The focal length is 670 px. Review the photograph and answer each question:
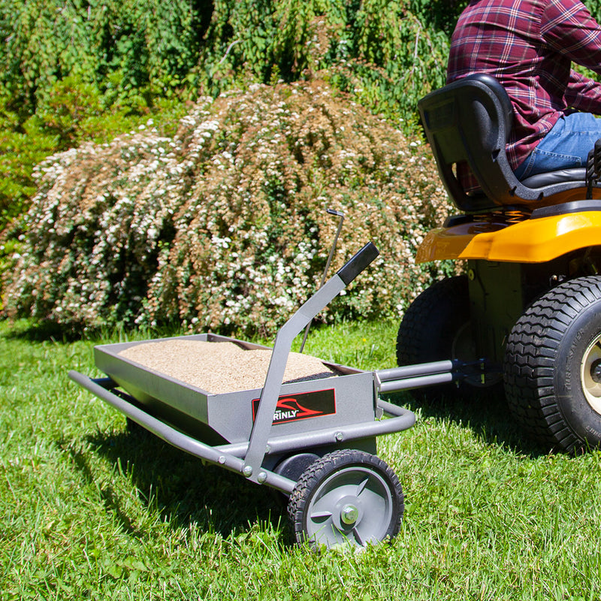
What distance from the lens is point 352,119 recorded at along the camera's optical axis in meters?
5.34

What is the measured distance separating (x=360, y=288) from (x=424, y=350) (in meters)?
2.10

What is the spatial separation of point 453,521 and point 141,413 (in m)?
1.01

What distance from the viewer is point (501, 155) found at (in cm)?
239

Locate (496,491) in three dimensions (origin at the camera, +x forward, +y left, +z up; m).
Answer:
(2.18, -0.64, -0.62)

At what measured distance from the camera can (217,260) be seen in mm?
4762

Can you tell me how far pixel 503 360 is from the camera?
2.48m

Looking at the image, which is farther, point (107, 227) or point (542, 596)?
point (107, 227)

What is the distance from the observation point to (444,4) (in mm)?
7965

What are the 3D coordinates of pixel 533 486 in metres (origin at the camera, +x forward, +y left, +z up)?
(2.20, -0.76, -0.61)

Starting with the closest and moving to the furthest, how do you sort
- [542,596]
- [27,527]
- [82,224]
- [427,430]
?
[542,596] < [27,527] < [427,430] < [82,224]

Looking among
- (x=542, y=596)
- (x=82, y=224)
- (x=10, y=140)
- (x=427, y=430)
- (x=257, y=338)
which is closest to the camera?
(x=542, y=596)

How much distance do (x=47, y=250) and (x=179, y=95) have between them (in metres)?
3.34

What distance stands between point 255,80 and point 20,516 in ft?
17.5

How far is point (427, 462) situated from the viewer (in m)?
2.45

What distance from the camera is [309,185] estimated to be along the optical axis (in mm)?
4938

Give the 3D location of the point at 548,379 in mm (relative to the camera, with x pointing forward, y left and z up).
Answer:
(2297, -849, -269)

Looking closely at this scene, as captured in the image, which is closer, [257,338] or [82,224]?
[257,338]

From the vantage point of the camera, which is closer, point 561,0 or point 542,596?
point 542,596

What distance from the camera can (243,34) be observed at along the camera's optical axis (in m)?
7.95

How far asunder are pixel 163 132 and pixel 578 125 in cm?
451

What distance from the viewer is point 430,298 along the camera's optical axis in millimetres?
2984

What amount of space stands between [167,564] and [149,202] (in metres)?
3.67
